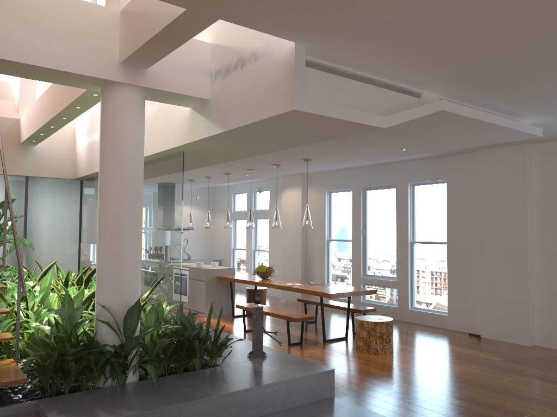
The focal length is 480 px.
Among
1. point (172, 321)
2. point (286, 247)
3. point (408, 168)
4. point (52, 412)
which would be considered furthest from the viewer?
point (286, 247)

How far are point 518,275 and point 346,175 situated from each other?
3.79 metres

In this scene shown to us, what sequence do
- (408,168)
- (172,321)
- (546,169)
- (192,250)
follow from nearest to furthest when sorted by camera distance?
(172,321)
(546,169)
(408,168)
(192,250)

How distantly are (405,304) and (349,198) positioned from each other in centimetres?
235

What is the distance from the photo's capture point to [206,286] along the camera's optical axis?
834 centimetres

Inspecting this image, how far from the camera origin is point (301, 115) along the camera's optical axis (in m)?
3.25

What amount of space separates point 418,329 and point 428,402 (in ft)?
10.9

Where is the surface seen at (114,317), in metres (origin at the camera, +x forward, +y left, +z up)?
(3.51, 1.19, -0.79)

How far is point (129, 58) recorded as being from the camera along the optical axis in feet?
11.3

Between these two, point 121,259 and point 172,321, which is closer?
point 121,259

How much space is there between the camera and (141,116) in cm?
370

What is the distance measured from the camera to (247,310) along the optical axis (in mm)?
6999

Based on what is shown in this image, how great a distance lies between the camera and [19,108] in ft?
23.1

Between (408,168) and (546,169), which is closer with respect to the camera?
(546,169)

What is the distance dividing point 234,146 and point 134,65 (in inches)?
46.7

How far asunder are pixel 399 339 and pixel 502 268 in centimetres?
174

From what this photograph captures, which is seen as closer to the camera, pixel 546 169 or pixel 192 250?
pixel 546 169

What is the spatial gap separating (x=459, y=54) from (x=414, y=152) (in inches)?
119

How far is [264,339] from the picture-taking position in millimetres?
6635

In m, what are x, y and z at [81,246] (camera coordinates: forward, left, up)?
(7.42, 3.03, -0.58)

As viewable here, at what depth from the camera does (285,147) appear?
448 cm

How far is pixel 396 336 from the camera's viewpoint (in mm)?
6917

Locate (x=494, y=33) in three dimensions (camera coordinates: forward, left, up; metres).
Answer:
(2.95, -1.32, 1.07)
